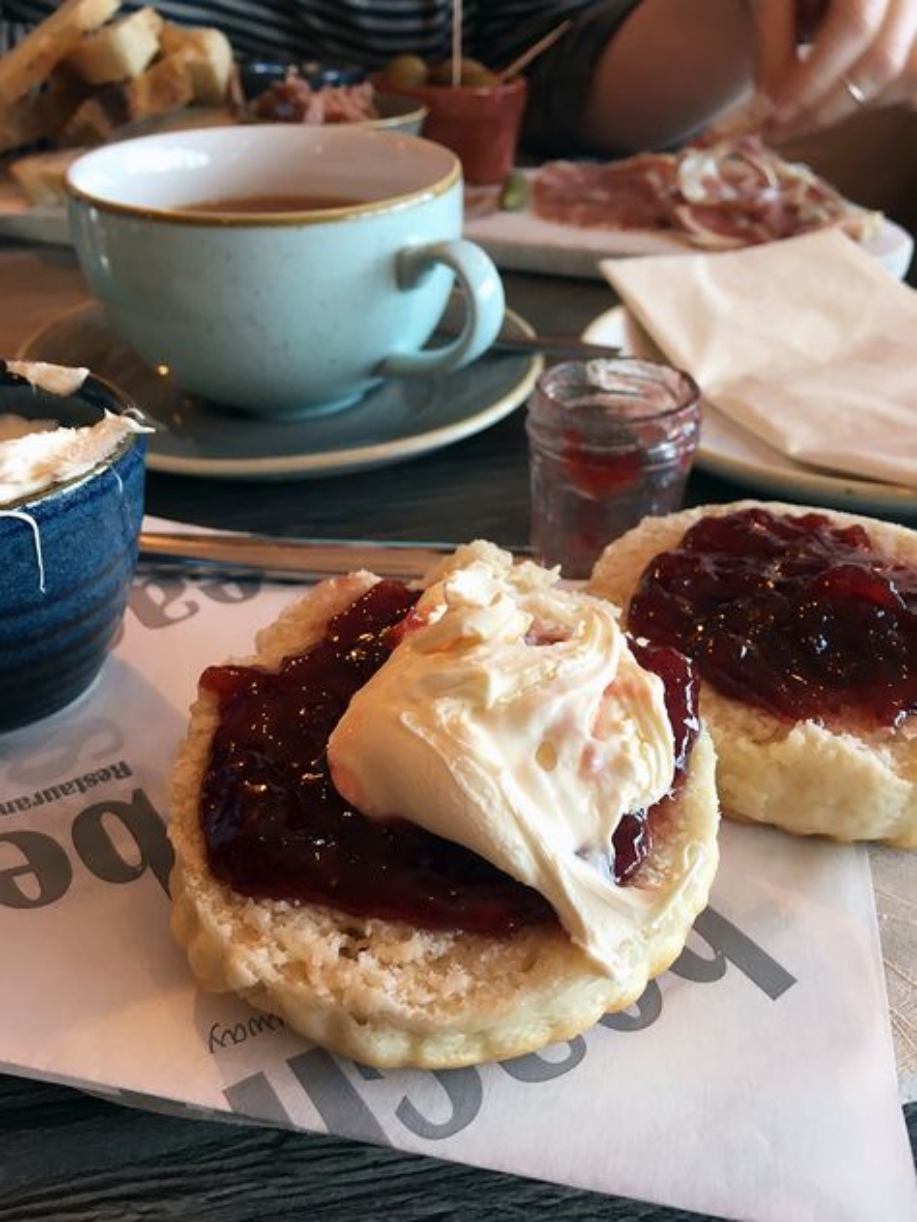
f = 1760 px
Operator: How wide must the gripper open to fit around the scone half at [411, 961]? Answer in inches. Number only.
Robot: 2.9
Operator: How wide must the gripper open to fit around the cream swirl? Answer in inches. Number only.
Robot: 1.8
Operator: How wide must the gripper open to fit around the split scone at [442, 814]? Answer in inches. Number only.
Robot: 2.8
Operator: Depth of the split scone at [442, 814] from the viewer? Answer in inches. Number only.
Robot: 10.0
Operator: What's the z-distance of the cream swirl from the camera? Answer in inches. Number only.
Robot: 10.2
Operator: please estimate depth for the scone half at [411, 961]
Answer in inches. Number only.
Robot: 10.2
